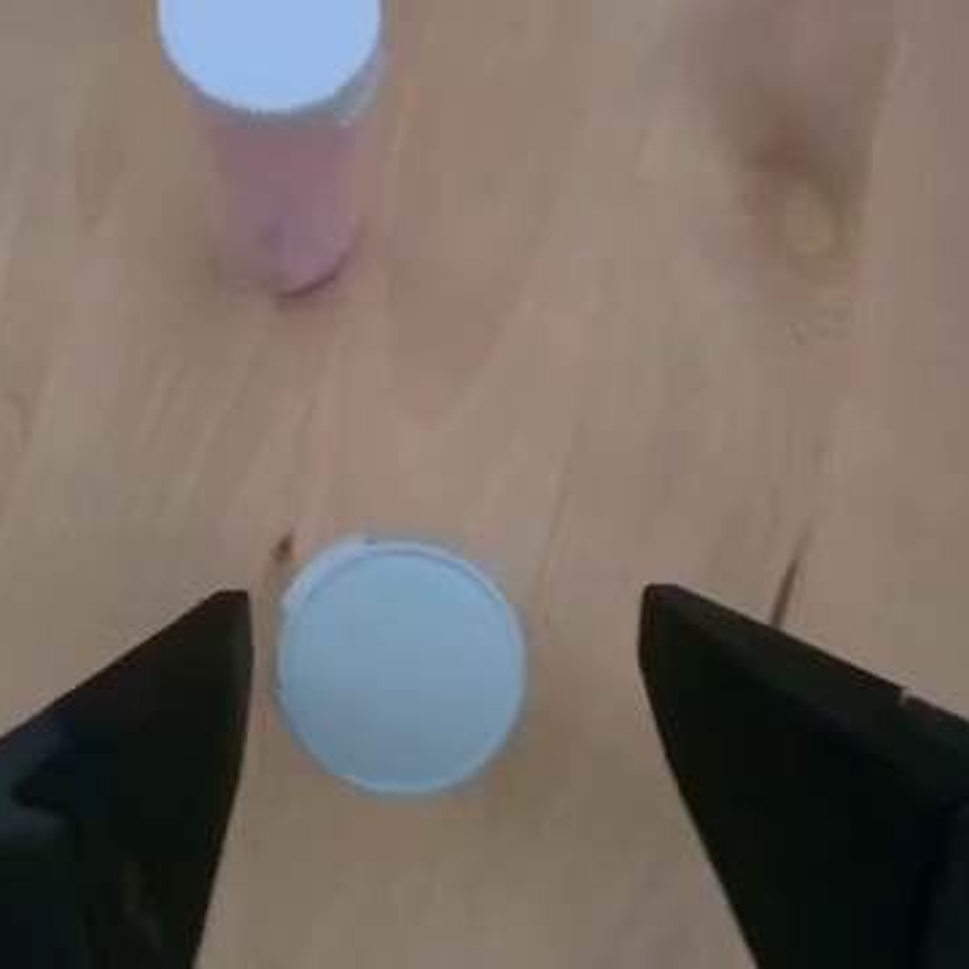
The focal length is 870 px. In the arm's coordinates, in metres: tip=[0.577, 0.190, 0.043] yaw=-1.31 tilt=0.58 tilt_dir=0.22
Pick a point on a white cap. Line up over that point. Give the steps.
White cap: pixel (405, 650)
Where the gripper would land: (458, 631)
Offset right in the picture ≈ -0.008 m
Offset up in the picture ≈ -0.003 m
Picture right, in the arm's axes = (cos(yaw), sin(yaw)) = (cos(-1.31), sin(-1.31)) = (0.258, -0.966)
Picture up, in the arm's axes = (-sin(yaw), cos(yaw)) = (0.966, 0.258)
Move = offset right * picture right + offset up * picture up = -0.008 * (0.258, -0.966) + (-0.003) * (0.966, 0.258) = (-0.005, 0.007) m
New position = tip + move = (0.577, 0.190) + (-0.005, 0.007) = (0.572, 0.197) m
Length of the move = sqrt((-0.005)^2 + 0.007^2) = 0.009 m
Lined up to begin with (within 0.02 m)? 0.009 < 0.02, so yes
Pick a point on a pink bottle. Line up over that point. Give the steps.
Pink bottle: pixel (278, 57)
Where the gripper would land: (458, 631)
Offset right in the picture ≈ -0.022 m
Offset up in the picture ≈ 0.060 m
Picture right, in the arm's axes = (cos(yaw), sin(yaw)) = (cos(-1.31), sin(-1.31)) = (0.258, -0.966)
Picture up, in the arm's axes = (-sin(yaw), cos(yaw)) = (0.966, 0.258)
Move = offset right * picture right + offset up * picture up = -0.022 * (0.258, -0.966) + 0.060 * (0.966, 0.258) = (0.052, 0.037) m
New position = tip + move = (0.577, 0.190) + (0.052, 0.037) = (0.629, 0.227) m
Length of the move = sqrt(0.052^2 + 0.037^2) = 0.064 m
Lined up to begin with (within 0.02 m)? 0.064 >= 0.02, so no
